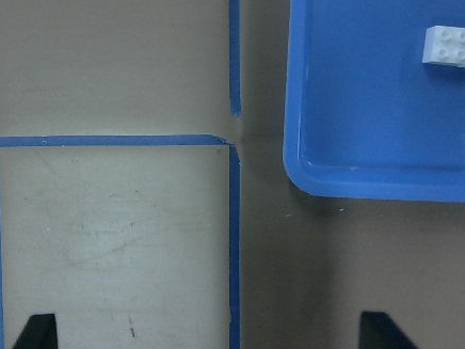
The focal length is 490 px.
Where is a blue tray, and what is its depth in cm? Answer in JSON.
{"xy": [384, 125], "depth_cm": 47.0}
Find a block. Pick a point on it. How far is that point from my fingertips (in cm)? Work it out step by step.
Where the fingertips would meet: pixel (210, 318), depth ≈ 16.0 cm
Block: pixel (448, 43), depth ≈ 44.1 cm
Ahead = object depth − fingertip depth = 44.1 − 16.0 = 28.1 cm
Right of the fingertips ≈ 23.4 cm
Down from the fingertips ≈ -14.5 cm
Straight-line distance = √(ahead² + right² + down²) = √(28.1² + 23.4² + (-14.5)²) = 39.3 cm
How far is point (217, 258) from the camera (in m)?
0.490
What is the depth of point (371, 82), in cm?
46.8
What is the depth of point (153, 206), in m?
0.491
